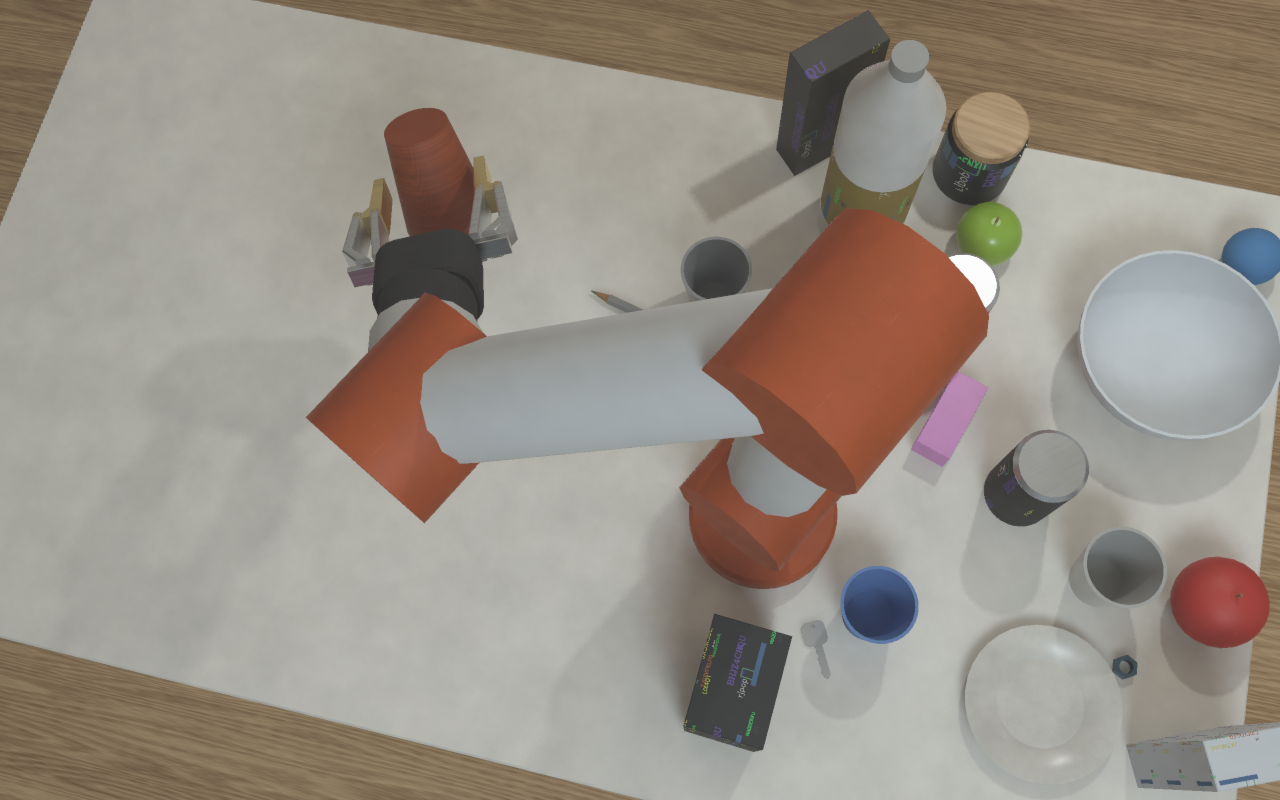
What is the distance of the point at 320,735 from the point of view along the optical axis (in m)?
1.996

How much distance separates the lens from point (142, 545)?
4.018 feet

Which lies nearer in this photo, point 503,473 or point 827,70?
point 827,70

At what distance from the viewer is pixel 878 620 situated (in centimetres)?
117.3

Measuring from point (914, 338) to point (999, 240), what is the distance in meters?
0.634

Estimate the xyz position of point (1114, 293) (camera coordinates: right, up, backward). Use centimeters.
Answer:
(46.7, 10.5, -122.2)

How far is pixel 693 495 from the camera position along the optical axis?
40.14 inches

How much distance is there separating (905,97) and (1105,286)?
12.86 inches

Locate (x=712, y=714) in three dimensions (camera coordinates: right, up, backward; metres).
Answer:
(0.059, -0.254, -1.002)

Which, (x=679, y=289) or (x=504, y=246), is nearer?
(x=504, y=246)

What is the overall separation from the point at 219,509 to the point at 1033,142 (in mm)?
1620

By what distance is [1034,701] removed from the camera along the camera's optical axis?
1147 millimetres

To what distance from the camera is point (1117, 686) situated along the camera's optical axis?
113.7 centimetres

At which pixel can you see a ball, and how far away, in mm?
(1253, 254), 1209 mm

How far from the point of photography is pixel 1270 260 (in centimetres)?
120.8

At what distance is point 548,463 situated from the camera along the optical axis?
1.232 m

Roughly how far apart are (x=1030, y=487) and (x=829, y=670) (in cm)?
25.4

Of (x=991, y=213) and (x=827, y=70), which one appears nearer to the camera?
(x=827, y=70)
